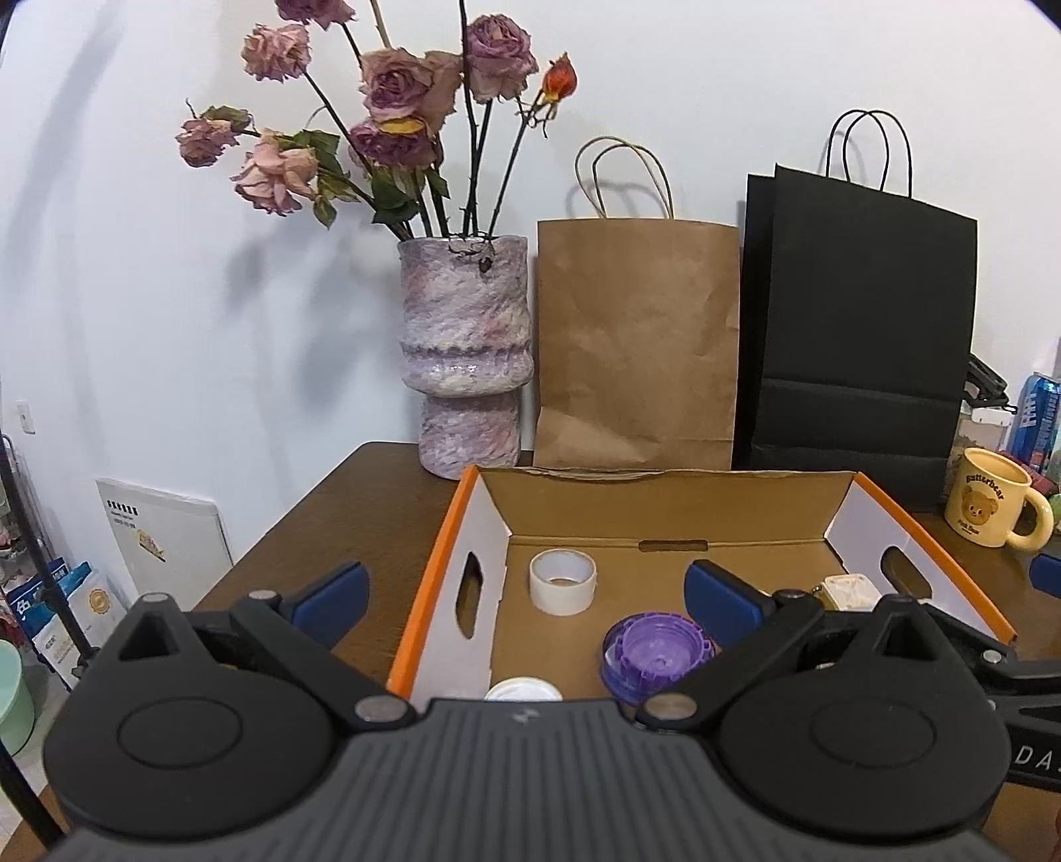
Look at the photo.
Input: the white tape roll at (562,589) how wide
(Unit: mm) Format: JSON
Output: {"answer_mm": 43}
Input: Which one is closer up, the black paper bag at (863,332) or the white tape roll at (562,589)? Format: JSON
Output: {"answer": "white tape roll"}
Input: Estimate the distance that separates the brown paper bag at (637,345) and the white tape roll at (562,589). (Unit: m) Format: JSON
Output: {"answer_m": 0.256}
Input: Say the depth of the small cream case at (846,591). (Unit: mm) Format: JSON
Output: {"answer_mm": 267}
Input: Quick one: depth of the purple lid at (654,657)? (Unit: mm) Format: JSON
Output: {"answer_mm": 245}
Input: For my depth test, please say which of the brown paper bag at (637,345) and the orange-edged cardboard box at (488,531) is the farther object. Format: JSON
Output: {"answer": "brown paper bag"}
